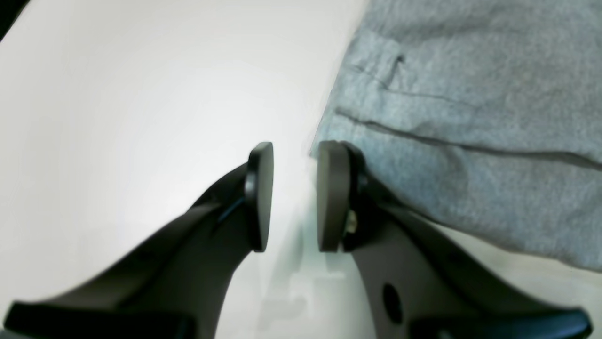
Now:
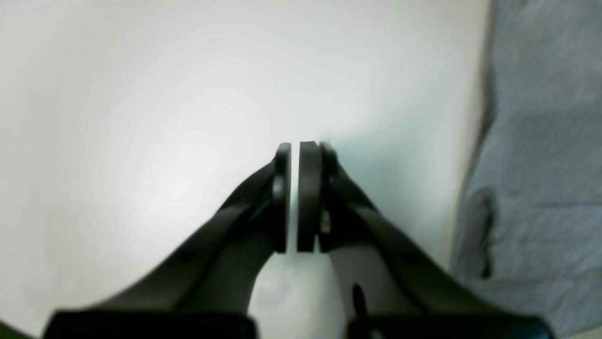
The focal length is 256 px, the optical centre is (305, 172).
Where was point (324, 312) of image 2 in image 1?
out of view
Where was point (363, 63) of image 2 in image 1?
[311, 147]
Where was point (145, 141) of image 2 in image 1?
[113, 224]
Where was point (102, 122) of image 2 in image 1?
[77, 208]
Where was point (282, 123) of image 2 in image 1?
hidden
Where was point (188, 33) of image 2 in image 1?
[155, 130]
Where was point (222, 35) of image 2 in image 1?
[185, 129]
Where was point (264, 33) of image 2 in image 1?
[221, 126]
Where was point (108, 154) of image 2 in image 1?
[79, 237]
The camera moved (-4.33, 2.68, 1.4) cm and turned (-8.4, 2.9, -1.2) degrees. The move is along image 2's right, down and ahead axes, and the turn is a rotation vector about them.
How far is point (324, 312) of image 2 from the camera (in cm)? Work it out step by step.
Match in image 1: out of view, so can't triangulate
Depth ≈ 17.8 cm
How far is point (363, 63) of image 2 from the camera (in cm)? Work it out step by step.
Match in image 1: (311, 147)
Lens distortion: small
Without the rotation = (311, 147) rotated by (8.4, -2.9, 1.2) degrees = (299, 108)
Shift in x = 299 − 363 = -64 px
Pixels from centre = 299 − 305 = -6 px
Depth = (focal length × move right − pixels from centre × move ahead) ÷ shift = (256 × (-4.33) − (-6) × 1.4) ÷ (-64) = (-1108.48 − (-8.4)) ÷ (-64) = -1100.08 ÷ (-64) = 17.2 cm
